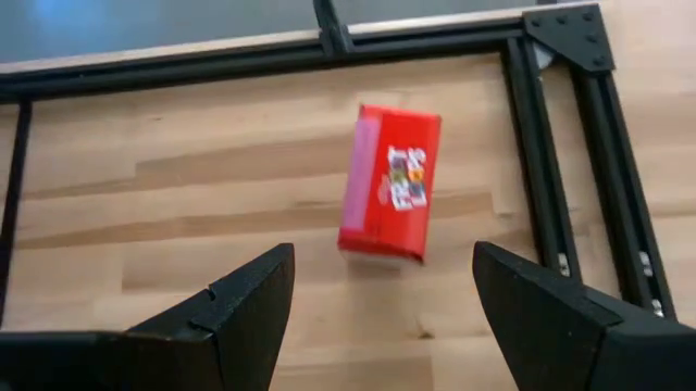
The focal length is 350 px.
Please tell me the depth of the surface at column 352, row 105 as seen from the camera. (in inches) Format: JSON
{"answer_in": 12.2}
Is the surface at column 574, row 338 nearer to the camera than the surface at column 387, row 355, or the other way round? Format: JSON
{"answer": "surface at column 574, row 338"}
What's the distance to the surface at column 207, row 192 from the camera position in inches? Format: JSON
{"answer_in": 11.9}
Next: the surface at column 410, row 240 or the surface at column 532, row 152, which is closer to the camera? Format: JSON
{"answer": "surface at column 410, row 240"}
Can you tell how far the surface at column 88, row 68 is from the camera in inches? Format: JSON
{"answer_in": 12.4}
